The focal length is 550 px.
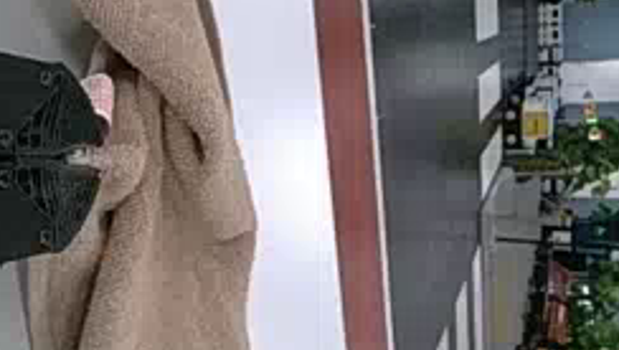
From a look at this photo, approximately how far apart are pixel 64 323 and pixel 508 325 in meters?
9.27

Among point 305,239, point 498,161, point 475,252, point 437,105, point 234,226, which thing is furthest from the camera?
point 498,161

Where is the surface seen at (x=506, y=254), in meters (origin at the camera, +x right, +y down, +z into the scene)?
(2.821, 1.147, 8.079)

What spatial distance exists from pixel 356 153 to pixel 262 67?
8.165 feet

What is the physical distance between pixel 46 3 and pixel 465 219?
5.82 metres

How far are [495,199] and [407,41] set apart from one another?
4131 mm

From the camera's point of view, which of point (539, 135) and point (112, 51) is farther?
point (539, 135)

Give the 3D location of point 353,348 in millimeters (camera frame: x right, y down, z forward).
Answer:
(225, 896, 2877)

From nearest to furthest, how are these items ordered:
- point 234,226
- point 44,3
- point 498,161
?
1. point 44,3
2. point 234,226
3. point 498,161

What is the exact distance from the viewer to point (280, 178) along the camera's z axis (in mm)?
441

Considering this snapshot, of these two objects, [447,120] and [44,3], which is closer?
[44,3]

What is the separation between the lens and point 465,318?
5.70 meters

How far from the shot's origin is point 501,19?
319.19 inches

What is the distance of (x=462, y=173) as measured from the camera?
567.0cm

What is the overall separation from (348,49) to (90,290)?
102.80 inches

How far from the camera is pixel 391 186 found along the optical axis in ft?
11.37

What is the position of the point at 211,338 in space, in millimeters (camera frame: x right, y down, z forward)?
(-58, 97, 325)

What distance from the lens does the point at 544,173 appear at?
8.28 meters

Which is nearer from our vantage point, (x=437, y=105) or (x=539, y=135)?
(x=437, y=105)

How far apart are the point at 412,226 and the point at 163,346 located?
3.74 m

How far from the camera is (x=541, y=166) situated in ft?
27.09

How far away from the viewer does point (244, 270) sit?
1.088ft

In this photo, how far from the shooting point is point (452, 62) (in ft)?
17.00
